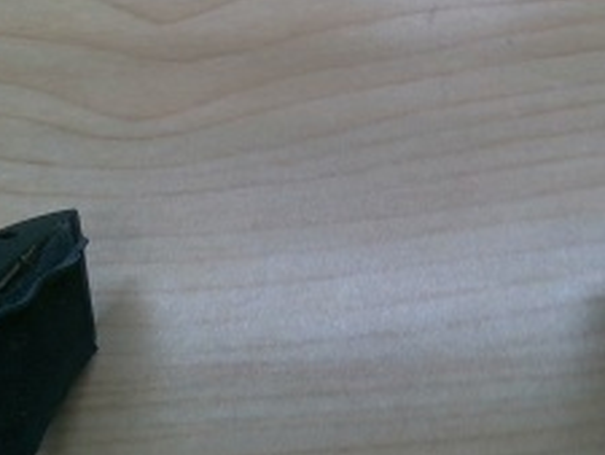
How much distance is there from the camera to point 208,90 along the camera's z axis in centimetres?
12.3

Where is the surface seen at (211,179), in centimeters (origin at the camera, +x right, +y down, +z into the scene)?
(-1.8, -0.9, 11.4)

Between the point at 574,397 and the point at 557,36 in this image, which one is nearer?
the point at 574,397

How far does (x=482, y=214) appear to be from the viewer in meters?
0.109

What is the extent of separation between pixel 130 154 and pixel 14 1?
0.053 m

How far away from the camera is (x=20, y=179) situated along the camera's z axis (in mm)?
116

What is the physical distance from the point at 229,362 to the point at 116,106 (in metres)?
0.059

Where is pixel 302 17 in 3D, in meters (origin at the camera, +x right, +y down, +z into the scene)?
(0.000, -0.047, 0.130)

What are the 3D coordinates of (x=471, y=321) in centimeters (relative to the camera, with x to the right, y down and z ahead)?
(3.0, 1.6, 10.1)

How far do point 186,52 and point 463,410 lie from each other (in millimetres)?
91

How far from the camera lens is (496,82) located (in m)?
0.121

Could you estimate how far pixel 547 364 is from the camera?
98mm

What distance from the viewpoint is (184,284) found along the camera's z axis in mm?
106

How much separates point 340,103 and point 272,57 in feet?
0.061

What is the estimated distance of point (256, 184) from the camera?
0.113 metres

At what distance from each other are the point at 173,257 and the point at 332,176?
0.034m

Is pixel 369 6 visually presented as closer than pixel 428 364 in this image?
No

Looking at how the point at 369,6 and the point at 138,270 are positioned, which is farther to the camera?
the point at 369,6

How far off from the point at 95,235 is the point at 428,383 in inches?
2.60

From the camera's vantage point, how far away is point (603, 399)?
95 mm

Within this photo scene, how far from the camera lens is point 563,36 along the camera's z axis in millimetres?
125
